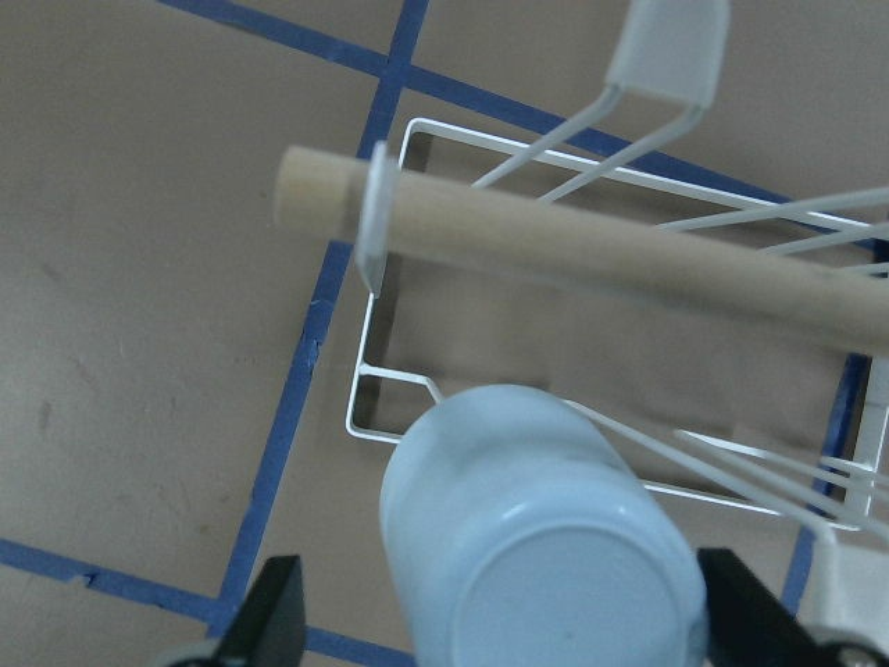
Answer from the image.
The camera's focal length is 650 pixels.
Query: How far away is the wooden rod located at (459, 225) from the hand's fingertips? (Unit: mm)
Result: Estimated at 96 mm.
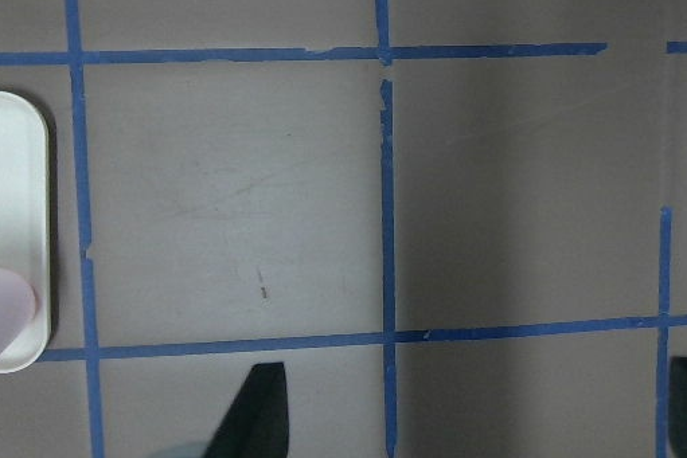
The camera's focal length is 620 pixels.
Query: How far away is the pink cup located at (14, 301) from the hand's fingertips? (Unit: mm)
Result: Estimated at 444 mm.
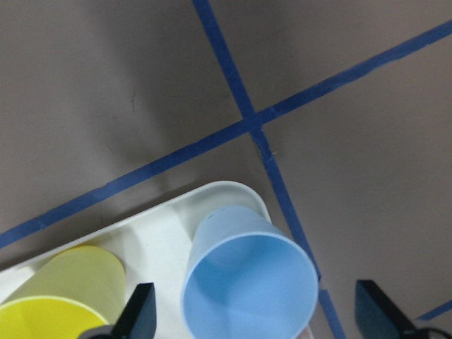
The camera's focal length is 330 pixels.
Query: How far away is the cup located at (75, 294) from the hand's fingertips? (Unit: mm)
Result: Estimated at 101 mm.
